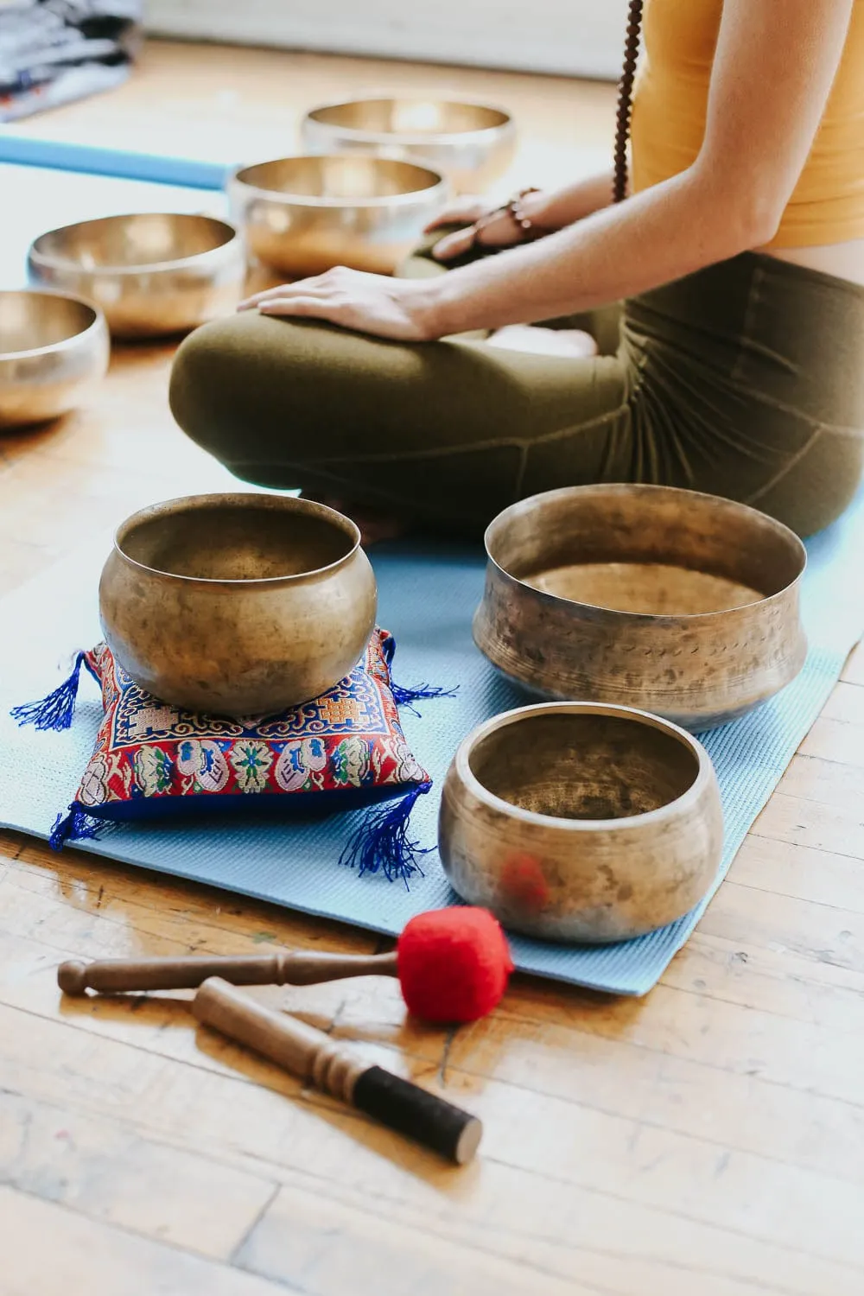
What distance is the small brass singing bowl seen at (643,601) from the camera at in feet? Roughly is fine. 5ft
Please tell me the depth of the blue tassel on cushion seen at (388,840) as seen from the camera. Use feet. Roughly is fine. 5ft
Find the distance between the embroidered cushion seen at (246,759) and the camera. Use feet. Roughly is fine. 5ft
